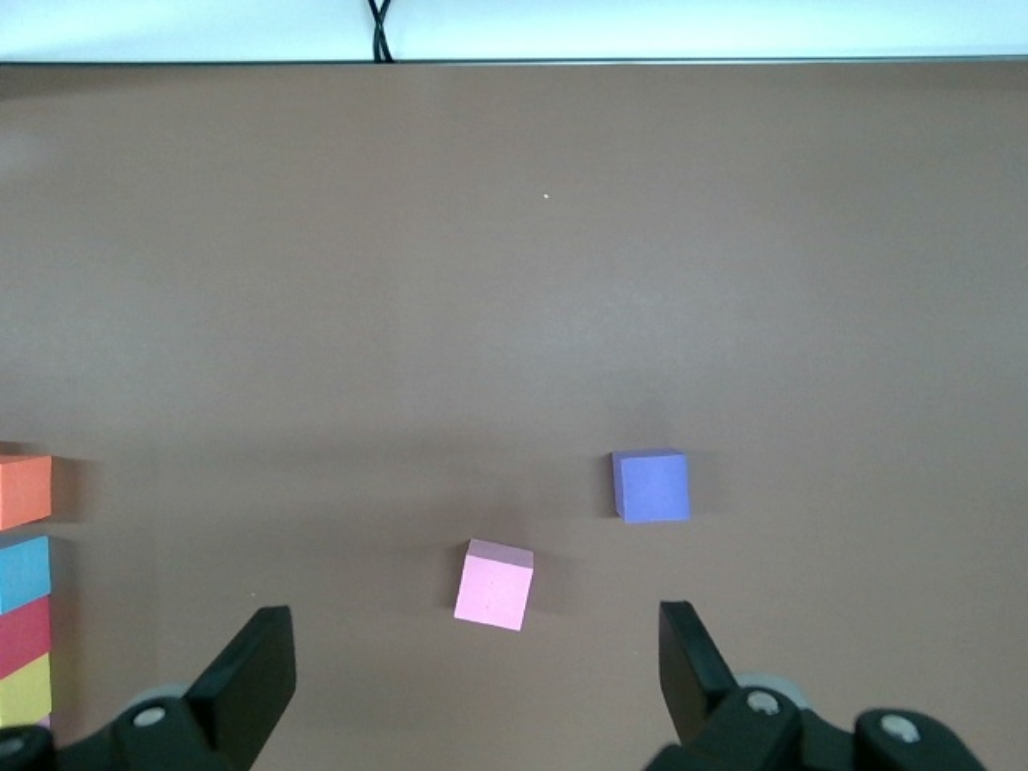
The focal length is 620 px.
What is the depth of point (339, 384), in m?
0.62
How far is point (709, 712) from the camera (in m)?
0.11
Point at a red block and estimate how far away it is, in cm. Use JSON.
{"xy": [26, 625], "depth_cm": 60.0}
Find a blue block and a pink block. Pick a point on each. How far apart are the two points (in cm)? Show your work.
Blue block: pixel (651, 477), depth ≈ 56.4 cm
Pink block: pixel (498, 571), depth ≈ 57.2 cm
Difference in the image plane ≈ 16.4 cm
Depth difference = 57.2 − 56.4 = 0.8 cm
Distance = √(difference in the image plane² + depth difference²) = √(16.4² + 0.8²) = 16.4 cm
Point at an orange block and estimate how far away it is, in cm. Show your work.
Location: (23, 473)
Edge pixels: (25, 456), (25, 522)
Apparent span = 522 − 456 = 66 px
Physical span ≈ 6.4 cm
Distance = focal length × physical span ÷ apparent span = 620 × 6.4 ÷ 66 = 60.1 cm
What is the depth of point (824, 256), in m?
0.62
